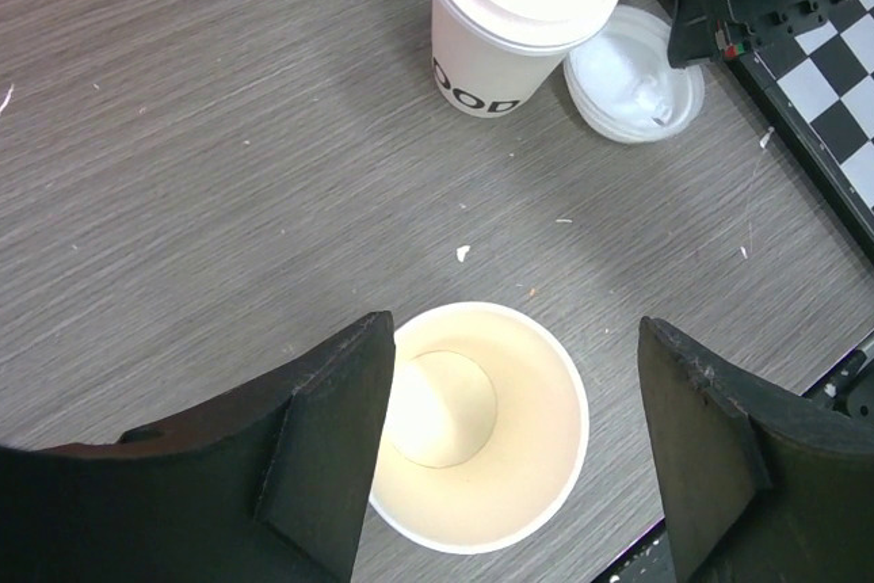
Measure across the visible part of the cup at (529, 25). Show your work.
True span ≈ 8.1 cm
Endpoints: (432, 25), (603, 25)
Apparent span = 603 - 432 = 171 px
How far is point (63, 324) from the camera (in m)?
0.28
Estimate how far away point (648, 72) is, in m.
0.38
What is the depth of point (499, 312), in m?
0.22
